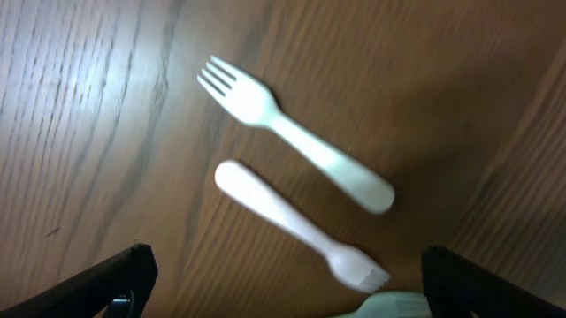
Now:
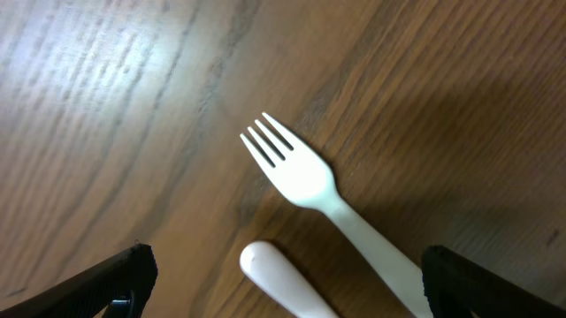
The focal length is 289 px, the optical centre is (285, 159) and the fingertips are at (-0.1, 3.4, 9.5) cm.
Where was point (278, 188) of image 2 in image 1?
[232, 113]
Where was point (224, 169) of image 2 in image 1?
[189, 107]
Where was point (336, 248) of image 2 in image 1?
[291, 159]
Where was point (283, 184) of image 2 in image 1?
[235, 108]
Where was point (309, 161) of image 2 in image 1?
[251, 87]
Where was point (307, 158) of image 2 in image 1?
[248, 85]
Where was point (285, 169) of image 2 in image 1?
[233, 96]
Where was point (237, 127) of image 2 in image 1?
[193, 71]
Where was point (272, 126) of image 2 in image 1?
[218, 65]
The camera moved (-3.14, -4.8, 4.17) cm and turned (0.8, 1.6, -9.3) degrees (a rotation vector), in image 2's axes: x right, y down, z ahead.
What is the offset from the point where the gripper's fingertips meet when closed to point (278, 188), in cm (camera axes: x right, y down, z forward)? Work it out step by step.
In image 1: (232, 113)
Lens distortion: small
With the camera's turn undone = (232, 113) rotated by (-0.8, -1.6, 9.3) degrees = (232, 108)
Shift in y = 108 - 188 = -80 px
Pixels from centre = 108 - 159 = -51 px
Depth = (focal length · move down - pixels from centre · move ahead) / shift = (289 · (-4.8) - (-51) · 4.17) / (-80) = (-1387.2 - (-212.67)) / (-80) = -1174.53 / (-80) = 14.7 cm
Right of the camera = (x - centre x) · depth / focal length = (278 - 285) · 14.7 / 289 = -0.4 cm
Down from the camera = (y - centre y) · depth / focal length = (188 - 159) · 14.7 / 289 = 1.5 cm
Offset = (right, down, depth) - fingertips = (-0.4, 1.5, 14.7) - (-0.1, 3.4, 9.5) = (-0.3, -1.9, 5.2) cm
Between the fingers? no
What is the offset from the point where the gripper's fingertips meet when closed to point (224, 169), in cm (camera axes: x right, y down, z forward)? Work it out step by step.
In image 1: (189, 107)
Lens distortion: small
With the camera's turn undone = (189, 107) rotated by (-0.8, -1.6, 9.3) degrees = (190, 95)
Shift in y = 95 - 169 = -74 px
Pixels from centre = 95 - 159 = -64 px
Depth = (focal length · move down - pixels from centre · move ahead) / shift = (289 · (-4.8) - (-64) · 4.17) / (-74) = (-1387.2 - (-266.88)) / (-74) = -1120.32 / (-74) = 15.1 cm
Right of the camera = (x - centre x) · depth / focal length = (224 - 285) · 15.1 / 289 = -3.2 cm
Down from the camera = (y - centre y) · depth / focal length = (169 - 159) · 15.1 / 289 = 0.5 cm
Offset = (right, down, depth) - fingertips = (-3.2, 0.5, 15.1) - (-0.1, 3.4, 9.5) = (-3.1, -2.9, 5.6) cm
Between the fingers? no
